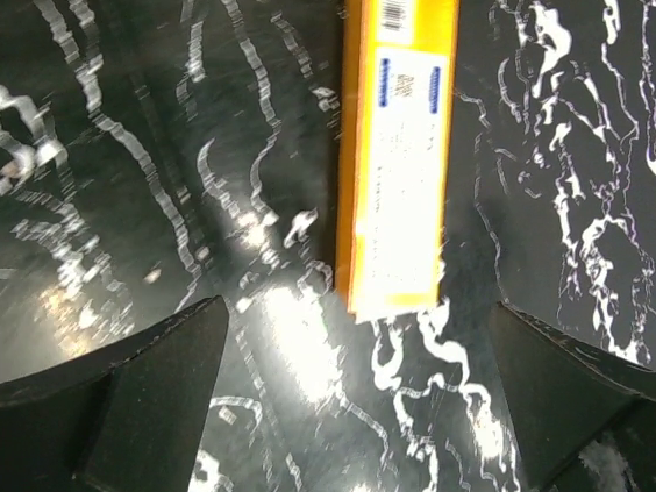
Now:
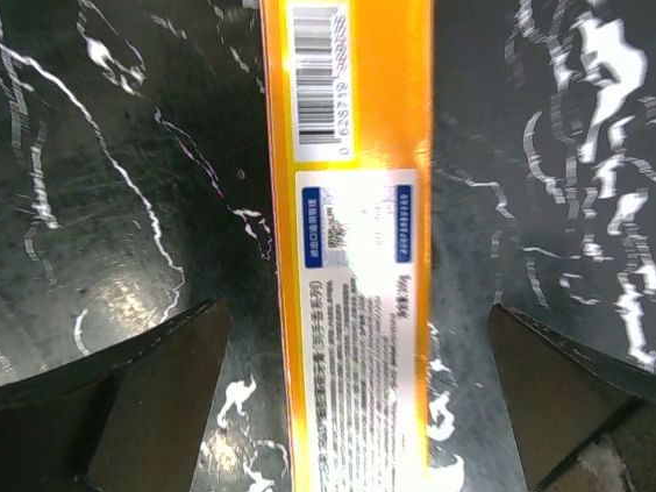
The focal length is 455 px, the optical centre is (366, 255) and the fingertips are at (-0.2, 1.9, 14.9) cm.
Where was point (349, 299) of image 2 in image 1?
[399, 133]
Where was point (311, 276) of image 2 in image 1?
[379, 112]
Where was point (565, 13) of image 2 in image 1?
out of view
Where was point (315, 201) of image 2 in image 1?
[385, 66]
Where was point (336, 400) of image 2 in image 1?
[386, 202]
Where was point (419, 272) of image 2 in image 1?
[442, 123]
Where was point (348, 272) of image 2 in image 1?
[400, 115]
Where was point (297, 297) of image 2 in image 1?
[370, 123]
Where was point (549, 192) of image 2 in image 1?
[512, 114]
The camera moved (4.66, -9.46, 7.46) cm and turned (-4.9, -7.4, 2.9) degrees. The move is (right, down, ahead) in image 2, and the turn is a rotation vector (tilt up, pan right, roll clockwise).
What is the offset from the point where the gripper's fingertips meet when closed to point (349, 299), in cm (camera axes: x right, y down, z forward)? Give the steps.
Same point in image 1: (399, 133)
Lens distortion: small
With the camera's turn undone = (399, 133) rotated by (4.9, 7.4, -2.9) degrees = (453, 84)
Shift in y = 84 - 299 = -215 px
Pixels from centre = 84 - 255 = -171 px
Depth = (focal length · move down - pixels from centre · move ahead) / shift = (455 · (-9.46) - (-171) · 7.46) / (-215) = (-4304.3 - (-1275.66)) / (-215) = -3028.64 / (-215) = 14.1 cm
Right of the camera = (x - centre x) · depth / focal length = (349 - 366) · 14.1 / 455 = -0.5 cm
Down from the camera = (y - centre y) · depth / focal length = (299 - 255) · 14.1 / 455 = 1.4 cm
Offset = (right, down, depth) - fingertips = (-0.5, 1.4, 14.1) - (-0.2, 1.9, 14.9) = (-0.3, -0.5, -0.8) cm
Would the fingertips close on that exact spot? maybe
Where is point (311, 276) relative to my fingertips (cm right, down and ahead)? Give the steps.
Same point in image 1: (379, 112)
Lens distortion: small
With the camera's turn undone = (379, 112) rotated by (4.9, 7.4, -2.9) degrees = (431, 64)
Shift in y = 64 - 276 = -212 px
Pixels from centre = 64 - 255 = -191 px
Depth = (focal length · move down - pixels from centre · move ahead) / shift = (455 · (-9.46) - (-191) · 7.46) / (-212) = (-4304.3 - (-1424.86)) / (-212) = -2879.44 / (-212) = 13.6 cm
Right of the camera = (x - centre x) · depth / focal length = (311 - 366) · 13.6 / 455 = -1.6 cm
Down from the camera = (y - centre y) · depth / focal length = (276 - 255) · 13.6 / 455 = 0.6 cm
Offset = (right, down, depth) - fingertips = (-1.6, 0.6, 13.6) - (-0.2, 1.9, 14.9) = (-1.4, -1.3, -1.3) cm
Would the fingertips close on that exact spot? no
